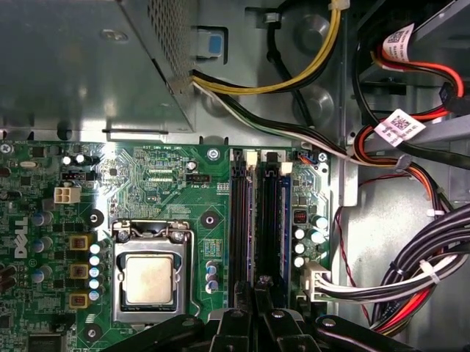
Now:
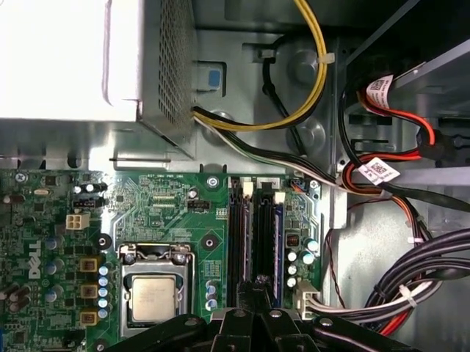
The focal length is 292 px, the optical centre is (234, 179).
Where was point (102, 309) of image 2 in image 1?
[93, 291]
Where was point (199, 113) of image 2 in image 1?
[198, 77]
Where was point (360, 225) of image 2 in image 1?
[372, 204]
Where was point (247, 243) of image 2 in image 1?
[250, 220]
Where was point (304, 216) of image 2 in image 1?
[312, 192]
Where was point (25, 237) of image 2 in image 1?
[10, 214]
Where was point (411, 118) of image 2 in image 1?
[436, 69]
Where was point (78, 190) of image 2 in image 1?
[67, 161]
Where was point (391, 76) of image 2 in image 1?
[411, 26]
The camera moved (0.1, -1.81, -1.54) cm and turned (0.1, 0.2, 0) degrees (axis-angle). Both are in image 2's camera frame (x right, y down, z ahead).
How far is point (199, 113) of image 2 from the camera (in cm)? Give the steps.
In image 1: (198, 77)
Lens distortion: small
Without the rotation = (198, 77) rotated by (-0.1, -0.2, 0) degrees = (197, 78)
Parallax in y = 78 - 113 = -35 px
Pixels from centre = 78 - 179 = -101 px
Depth = (focal length * move down - pixels from centre * move ahead) / parallax = (292 * (-1.81) - (-101) * (-1.54)) / (-35) = (-528.52 - 155.54) / (-35) = -684.06 / (-35) = 19.5 cm
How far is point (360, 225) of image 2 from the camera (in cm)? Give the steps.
In image 1: (372, 204)
Lens distortion: small
Without the rotation = (372, 204) rotated by (-0.1, -0.2, 0) degrees = (371, 204)
Parallax in y = 204 - 225 = -21 px
Pixels from centre = 204 - 179 = 25 px
Depth = (focal length * move down - pixels from centre * move ahead) / parallax = (292 * (-1.81) - 25 * (-1.54)) / (-21) = (-528.52 - (-38.5)) / (-21) = -490.02 / (-21) = 23.3 cm
